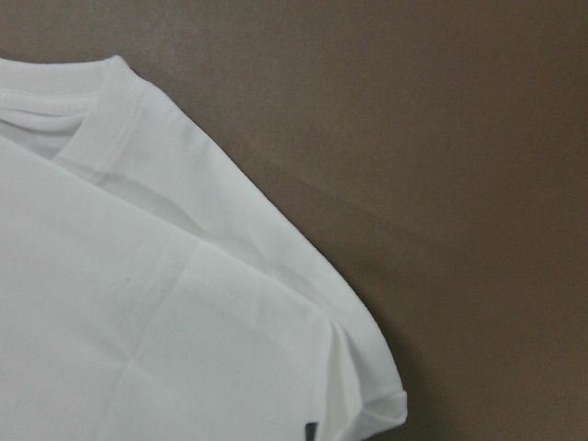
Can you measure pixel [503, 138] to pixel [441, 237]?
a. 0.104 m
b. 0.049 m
b. 0.049 m
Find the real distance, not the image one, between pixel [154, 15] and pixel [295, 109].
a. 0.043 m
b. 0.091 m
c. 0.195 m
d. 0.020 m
b. 0.091 m
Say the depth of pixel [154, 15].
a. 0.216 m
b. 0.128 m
a. 0.216 m
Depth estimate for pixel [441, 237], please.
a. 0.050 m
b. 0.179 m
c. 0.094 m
b. 0.179 m
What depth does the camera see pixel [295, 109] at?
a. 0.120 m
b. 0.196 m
b. 0.196 m
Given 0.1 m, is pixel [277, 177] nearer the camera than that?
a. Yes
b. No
b. No
